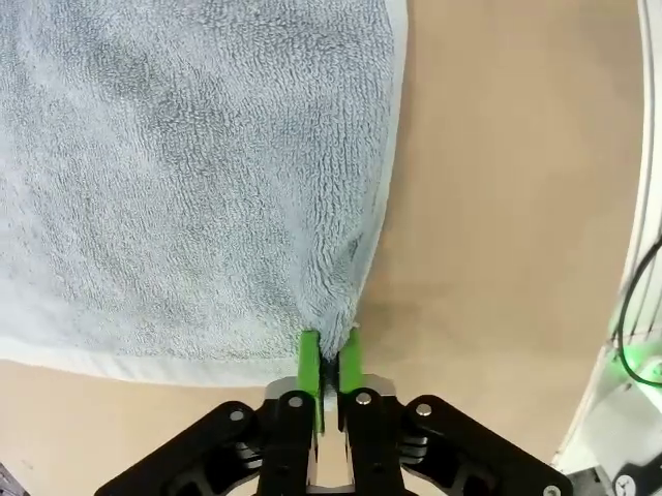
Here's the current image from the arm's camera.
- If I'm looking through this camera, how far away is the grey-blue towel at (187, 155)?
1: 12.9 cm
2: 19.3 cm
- 1
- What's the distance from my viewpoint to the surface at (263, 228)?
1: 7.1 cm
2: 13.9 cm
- 2
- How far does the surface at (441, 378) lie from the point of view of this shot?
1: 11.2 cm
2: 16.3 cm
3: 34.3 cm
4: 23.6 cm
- 2
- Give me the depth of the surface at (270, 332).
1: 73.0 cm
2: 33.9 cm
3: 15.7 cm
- 3
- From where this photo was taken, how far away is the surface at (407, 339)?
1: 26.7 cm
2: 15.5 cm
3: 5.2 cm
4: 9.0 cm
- 2
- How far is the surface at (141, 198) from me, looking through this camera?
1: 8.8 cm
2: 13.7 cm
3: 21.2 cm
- 2
